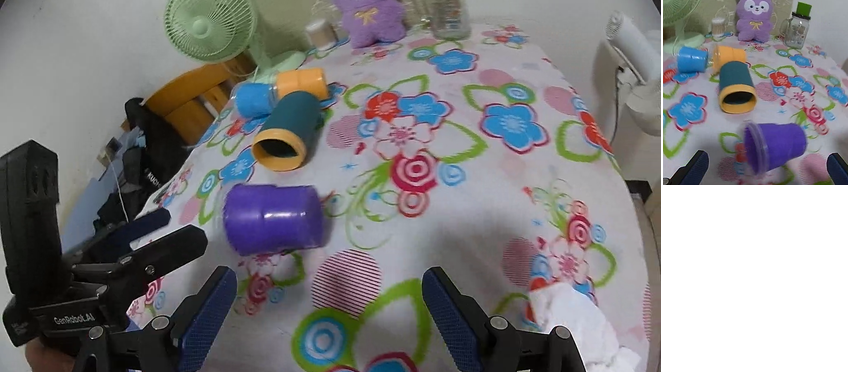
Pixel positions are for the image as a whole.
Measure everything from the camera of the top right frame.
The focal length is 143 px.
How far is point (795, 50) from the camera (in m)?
0.502
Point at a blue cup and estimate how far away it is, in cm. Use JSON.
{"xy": [692, 62], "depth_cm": 29.3}
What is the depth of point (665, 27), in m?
0.425
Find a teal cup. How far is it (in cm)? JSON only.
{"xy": [736, 88], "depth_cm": 22.6}
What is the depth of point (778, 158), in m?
0.159
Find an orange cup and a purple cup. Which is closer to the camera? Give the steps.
Orange cup: pixel (729, 57), depth ~ 30.1 cm
Purple cup: pixel (774, 148), depth ~ 15.5 cm
Depths: 15.5 < 30.1
Closer: purple cup
